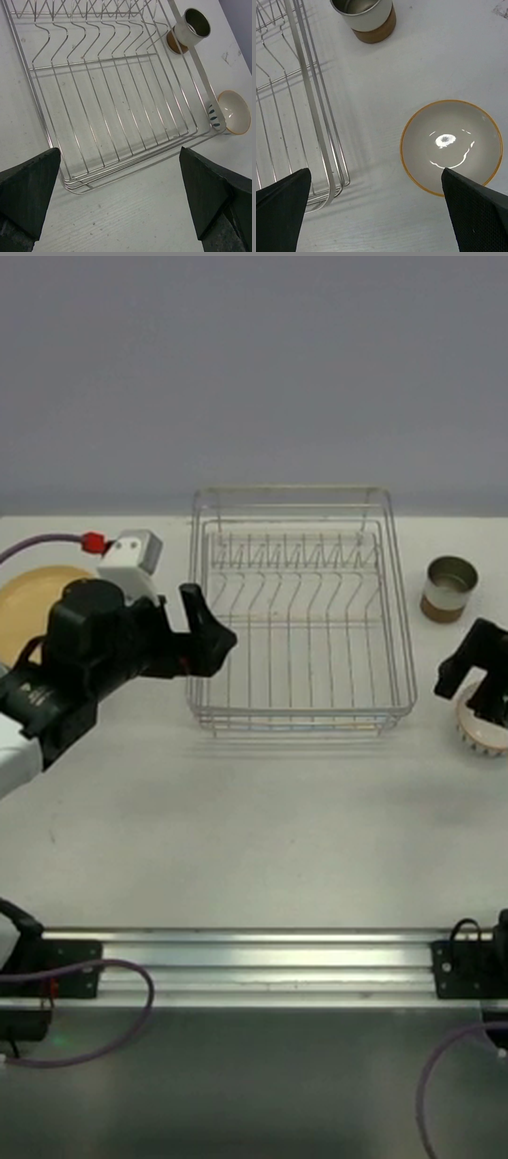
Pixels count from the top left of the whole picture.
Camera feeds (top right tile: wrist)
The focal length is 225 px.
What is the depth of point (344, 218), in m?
0.33
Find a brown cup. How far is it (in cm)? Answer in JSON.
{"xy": [363, 17], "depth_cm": 27.6}
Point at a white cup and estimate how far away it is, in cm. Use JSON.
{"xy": [451, 145], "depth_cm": 30.4}
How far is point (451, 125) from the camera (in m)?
0.30
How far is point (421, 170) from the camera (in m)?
0.29
